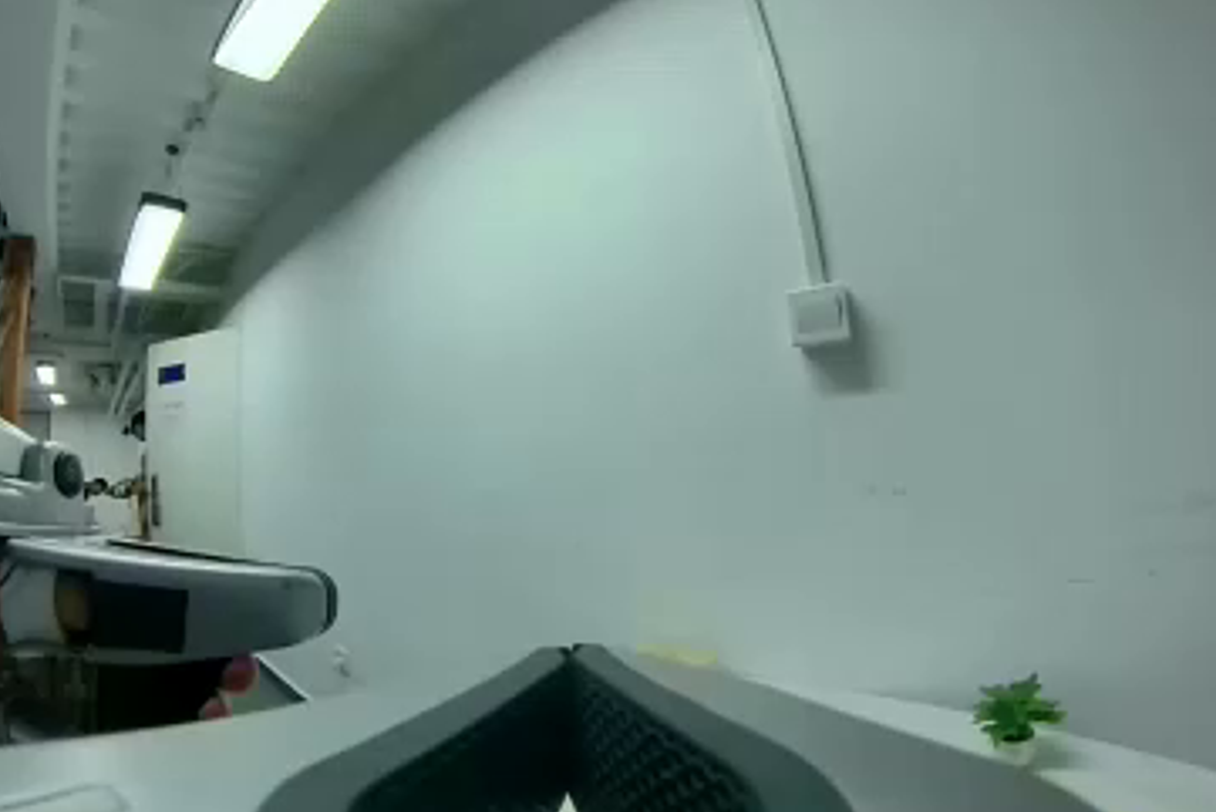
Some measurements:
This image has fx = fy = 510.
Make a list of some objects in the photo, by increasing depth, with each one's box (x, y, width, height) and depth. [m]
1. white wall switch box: [788, 283, 64, 67]; 0.699 m
2. white ceiling light: [118, 192, 67, 98]; 1.757 m
3. white cabinet: [145, 327, 98, 226]; 2.725 m

